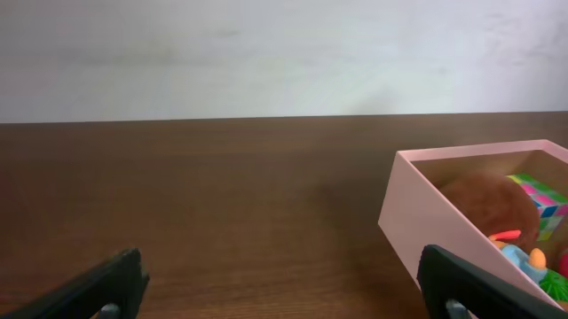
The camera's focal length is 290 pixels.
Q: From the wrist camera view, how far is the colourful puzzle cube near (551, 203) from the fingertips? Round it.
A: About 14 in from the colourful puzzle cube near (551, 203).
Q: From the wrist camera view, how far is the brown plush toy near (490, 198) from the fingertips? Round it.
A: About 11 in from the brown plush toy near (490, 198).
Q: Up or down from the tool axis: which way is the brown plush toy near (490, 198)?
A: In the gripper's frame, the vertical direction toward the brown plush toy near (490, 198) is down.
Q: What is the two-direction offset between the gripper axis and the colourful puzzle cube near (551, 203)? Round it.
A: To line the gripper up with the colourful puzzle cube near (551, 203) in its own frame, it should move 11 in right and 4 in down.
